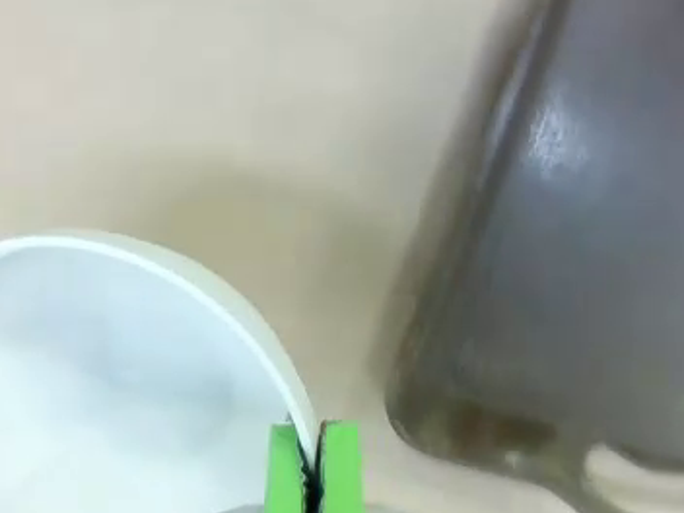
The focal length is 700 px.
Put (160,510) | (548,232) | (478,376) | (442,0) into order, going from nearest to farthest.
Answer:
(160,510) < (442,0) < (548,232) < (478,376)

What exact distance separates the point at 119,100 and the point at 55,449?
0.134 m

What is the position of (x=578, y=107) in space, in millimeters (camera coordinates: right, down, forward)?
(89, -56, 251)

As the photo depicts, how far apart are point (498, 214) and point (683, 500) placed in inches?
6.84

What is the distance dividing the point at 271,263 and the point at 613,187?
0.137 metres

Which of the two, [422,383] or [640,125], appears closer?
[640,125]

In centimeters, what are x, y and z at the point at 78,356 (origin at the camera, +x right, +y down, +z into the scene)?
(-6.9, 2.6, 17.4)

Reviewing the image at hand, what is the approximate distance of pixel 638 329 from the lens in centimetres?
28.1

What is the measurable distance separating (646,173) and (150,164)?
0.631ft

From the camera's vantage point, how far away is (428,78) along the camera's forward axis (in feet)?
0.821

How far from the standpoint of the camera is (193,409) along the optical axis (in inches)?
6.98

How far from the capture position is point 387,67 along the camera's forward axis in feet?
0.817

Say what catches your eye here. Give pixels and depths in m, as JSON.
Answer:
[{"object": "pale grey-blue bowl", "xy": [63, 383], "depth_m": 0.177}]

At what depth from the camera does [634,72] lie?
24.6 cm

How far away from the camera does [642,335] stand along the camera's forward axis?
28.2cm

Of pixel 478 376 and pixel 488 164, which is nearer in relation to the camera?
pixel 488 164

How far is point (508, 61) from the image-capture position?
9.76 inches

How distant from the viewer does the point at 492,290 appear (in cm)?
27.4
